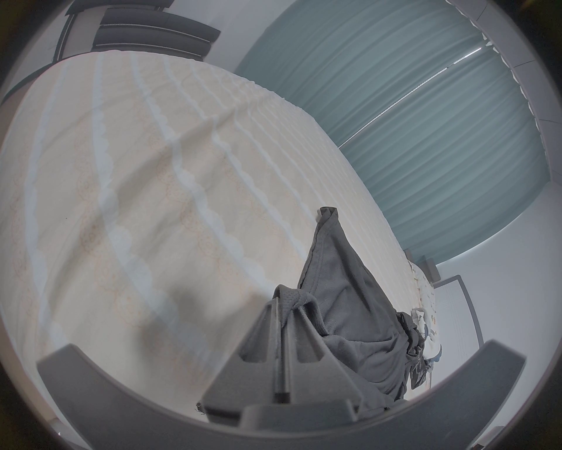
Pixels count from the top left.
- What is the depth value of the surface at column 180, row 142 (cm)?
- About 13.3 centimetres
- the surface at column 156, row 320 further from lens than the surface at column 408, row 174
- No
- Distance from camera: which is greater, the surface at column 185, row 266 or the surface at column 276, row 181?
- The surface at column 276, row 181
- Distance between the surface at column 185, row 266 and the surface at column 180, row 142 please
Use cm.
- About 13.0 centimetres
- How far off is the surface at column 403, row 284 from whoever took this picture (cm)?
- About 59.8 centimetres
